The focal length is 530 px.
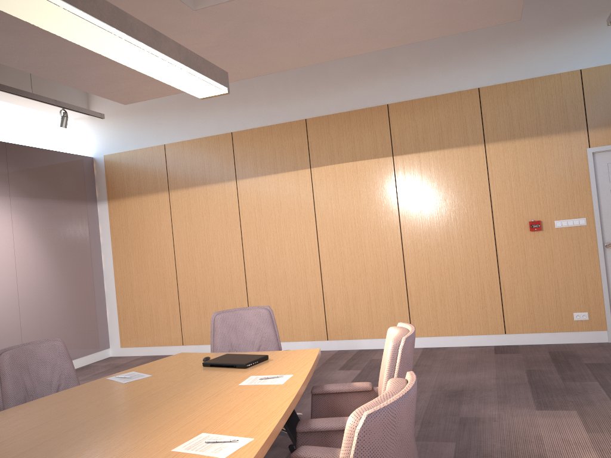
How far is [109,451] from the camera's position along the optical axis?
73.2 inches

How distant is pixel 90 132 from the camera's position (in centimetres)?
809

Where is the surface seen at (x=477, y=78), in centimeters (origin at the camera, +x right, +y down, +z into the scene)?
(204, -178, 626)

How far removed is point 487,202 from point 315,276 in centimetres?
233

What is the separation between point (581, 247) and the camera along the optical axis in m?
5.90

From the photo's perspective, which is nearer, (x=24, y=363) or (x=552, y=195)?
(x=24, y=363)

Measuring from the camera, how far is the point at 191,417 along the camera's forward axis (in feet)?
7.07

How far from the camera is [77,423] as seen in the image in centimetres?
223

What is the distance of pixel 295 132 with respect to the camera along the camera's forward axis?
700 centimetres

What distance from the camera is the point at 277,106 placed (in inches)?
279

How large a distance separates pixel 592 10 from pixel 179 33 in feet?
15.2

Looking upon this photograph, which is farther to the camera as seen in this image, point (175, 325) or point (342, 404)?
point (175, 325)

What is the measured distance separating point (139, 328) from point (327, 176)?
11.8 feet

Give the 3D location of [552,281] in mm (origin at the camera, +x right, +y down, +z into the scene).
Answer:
(2804, 599, 5998)

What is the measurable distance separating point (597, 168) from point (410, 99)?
2256mm

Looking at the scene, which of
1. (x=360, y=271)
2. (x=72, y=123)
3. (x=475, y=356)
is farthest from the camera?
(x=72, y=123)

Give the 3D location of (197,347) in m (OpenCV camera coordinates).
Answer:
(-1.53, 1.68, 7.50)

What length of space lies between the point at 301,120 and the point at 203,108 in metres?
1.48

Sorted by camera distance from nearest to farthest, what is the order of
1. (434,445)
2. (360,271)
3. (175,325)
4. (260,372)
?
(260,372) < (434,445) < (360,271) < (175,325)

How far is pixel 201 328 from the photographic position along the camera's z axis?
7.47 metres

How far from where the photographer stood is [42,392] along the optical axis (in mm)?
3278

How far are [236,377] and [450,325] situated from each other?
4.19 metres
